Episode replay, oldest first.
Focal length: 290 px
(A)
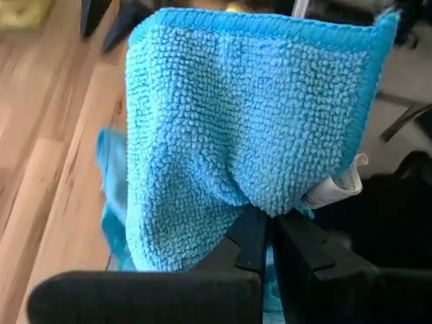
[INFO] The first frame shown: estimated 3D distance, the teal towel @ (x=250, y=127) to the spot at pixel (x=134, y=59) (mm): 43
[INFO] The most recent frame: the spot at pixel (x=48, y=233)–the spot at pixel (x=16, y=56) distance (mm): 275
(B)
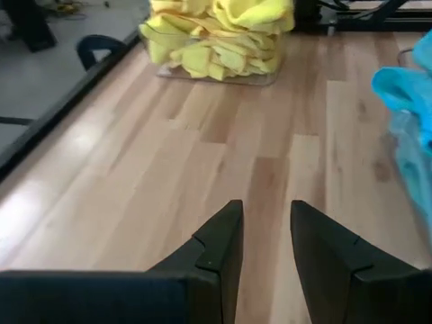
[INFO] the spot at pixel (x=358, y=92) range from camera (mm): 439
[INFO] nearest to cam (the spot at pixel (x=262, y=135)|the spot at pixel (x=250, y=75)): spot at pixel (x=262, y=135)
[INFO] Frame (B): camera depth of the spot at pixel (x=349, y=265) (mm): 58
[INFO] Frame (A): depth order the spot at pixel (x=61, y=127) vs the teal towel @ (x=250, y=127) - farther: spot at pixel (x=61, y=127)
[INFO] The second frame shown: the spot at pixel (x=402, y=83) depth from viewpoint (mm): 247
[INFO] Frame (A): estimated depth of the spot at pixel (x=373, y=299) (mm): 35
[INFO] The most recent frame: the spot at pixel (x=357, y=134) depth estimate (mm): 375
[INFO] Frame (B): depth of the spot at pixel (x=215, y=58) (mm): 485
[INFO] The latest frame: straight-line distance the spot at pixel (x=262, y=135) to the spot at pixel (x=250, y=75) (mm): 164
